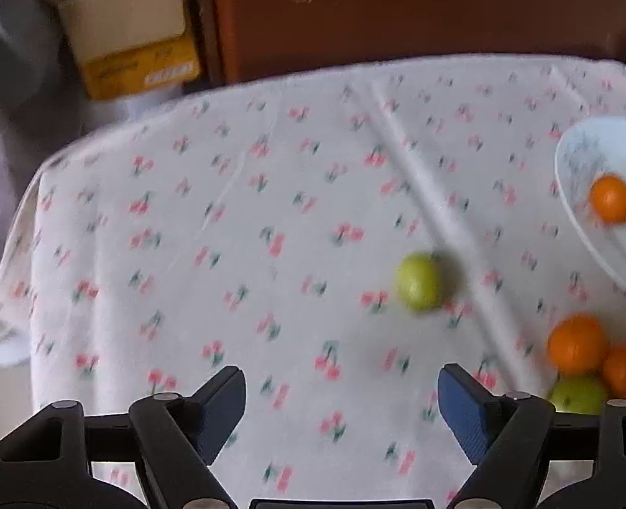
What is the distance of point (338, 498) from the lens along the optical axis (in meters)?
0.18

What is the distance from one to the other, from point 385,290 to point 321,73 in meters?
0.20

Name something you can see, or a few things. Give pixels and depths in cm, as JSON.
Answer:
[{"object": "lone green fruit", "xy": [419, 281], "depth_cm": 22.8}]

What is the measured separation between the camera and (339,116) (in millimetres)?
327

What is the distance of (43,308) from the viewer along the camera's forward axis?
23.7 centimetres

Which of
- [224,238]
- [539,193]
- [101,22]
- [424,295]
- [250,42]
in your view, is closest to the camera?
[424,295]

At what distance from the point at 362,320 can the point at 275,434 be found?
0.241ft

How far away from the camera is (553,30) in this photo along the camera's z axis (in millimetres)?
365

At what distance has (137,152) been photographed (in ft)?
1.01

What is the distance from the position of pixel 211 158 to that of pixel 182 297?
10.7cm

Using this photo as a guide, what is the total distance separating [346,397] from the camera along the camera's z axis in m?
0.21

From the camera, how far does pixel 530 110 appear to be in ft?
1.11

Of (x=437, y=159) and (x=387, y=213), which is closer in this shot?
(x=387, y=213)

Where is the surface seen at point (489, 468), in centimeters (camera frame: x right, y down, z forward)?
(2.8, 3.5, 6.6)

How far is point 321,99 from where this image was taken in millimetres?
337

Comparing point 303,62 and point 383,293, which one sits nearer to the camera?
point 383,293

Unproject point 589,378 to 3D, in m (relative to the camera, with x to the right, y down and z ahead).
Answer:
(0.134, 0.061, 0.192)

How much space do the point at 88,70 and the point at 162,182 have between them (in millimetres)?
251
